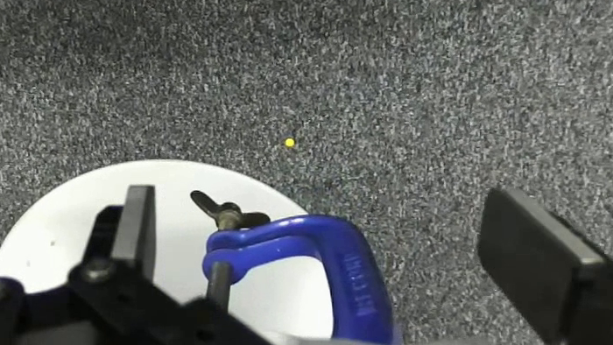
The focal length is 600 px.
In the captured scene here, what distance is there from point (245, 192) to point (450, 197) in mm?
344

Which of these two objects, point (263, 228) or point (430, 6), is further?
point (430, 6)

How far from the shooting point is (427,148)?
1.028 m

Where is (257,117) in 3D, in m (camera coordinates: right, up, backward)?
(-0.082, 0.089, -0.974)

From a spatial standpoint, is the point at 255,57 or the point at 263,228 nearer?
the point at 263,228

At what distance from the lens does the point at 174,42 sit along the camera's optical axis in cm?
90.7

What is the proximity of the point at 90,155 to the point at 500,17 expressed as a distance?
68.0 cm

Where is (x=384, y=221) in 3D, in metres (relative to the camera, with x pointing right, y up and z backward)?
(0.127, -0.083, -1.078)

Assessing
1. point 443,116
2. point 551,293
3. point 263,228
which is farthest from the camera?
point 443,116

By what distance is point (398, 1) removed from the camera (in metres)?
0.920

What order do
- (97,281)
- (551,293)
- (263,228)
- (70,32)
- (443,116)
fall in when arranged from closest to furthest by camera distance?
(97,281) → (551,293) → (263,228) → (70,32) → (443,116)

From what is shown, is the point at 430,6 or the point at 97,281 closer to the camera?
the point at 97,281

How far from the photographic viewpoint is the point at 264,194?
1.015 m

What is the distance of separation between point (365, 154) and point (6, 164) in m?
0.610

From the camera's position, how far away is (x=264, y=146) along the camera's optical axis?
99.8 centimetres

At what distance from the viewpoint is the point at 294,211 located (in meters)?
1.030

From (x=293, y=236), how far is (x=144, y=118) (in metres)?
0.683

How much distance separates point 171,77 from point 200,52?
64 mm

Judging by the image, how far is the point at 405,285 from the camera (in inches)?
44.76

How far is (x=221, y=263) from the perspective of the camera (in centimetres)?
33.4

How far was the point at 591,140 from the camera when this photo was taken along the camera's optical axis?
104.9 cm

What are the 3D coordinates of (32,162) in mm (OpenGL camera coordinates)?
(-468, 15, -968)

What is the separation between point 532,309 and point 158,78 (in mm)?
848
